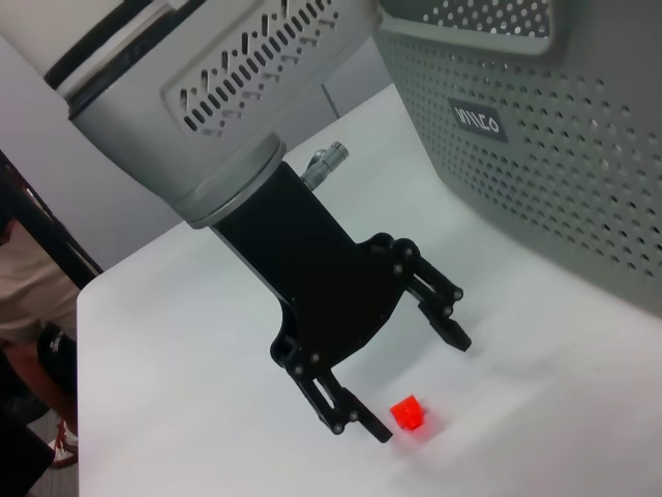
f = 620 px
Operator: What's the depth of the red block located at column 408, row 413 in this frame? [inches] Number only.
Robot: 13.5
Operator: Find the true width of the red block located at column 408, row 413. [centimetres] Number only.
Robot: 1.6
